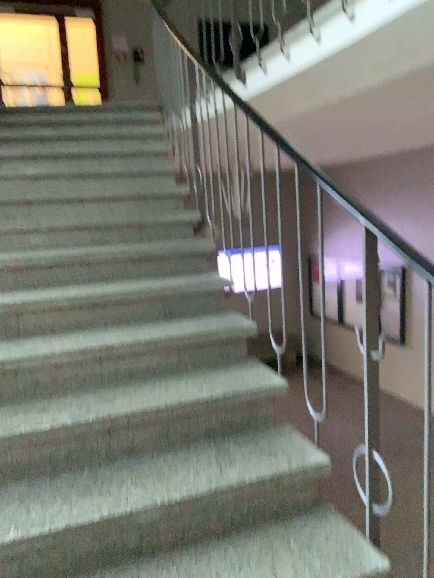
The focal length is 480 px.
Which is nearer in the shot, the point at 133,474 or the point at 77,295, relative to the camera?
the point at 133,474

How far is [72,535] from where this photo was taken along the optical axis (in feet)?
4.25

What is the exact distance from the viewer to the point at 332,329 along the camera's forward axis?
5.07ft

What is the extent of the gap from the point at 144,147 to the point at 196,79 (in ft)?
3.28

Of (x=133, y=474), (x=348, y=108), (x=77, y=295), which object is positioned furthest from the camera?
(x=348, y=108)

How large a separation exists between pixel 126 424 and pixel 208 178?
58.5 inches

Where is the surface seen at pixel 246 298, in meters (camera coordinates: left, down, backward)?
(-0.14, 0.07, -2.22)

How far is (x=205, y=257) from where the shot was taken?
8.88 ft

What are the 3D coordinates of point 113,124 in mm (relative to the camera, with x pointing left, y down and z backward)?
(877, -1351, -4109)

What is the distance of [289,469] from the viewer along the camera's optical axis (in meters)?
1.52

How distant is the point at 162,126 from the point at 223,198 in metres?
1.92

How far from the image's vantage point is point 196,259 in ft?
8.83

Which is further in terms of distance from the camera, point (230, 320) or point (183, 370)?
point (230, 320)

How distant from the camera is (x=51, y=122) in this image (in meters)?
4.20

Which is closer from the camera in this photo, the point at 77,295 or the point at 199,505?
the point at 199,505

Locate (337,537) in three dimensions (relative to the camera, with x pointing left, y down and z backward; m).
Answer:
(-0.36, 0.76, -1.44)

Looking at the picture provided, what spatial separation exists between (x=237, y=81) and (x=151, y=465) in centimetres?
263

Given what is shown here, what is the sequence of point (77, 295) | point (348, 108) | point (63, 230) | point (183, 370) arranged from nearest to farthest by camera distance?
1. point (183, 370)
2. point (77, 295)
3. point (63, 230)
4. point (348, 108)

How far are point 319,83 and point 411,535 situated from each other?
3.78m

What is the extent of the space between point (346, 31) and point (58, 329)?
2.04m

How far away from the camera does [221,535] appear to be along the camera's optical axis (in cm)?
147

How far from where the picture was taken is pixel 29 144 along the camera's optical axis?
12.4ft

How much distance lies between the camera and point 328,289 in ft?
4.99
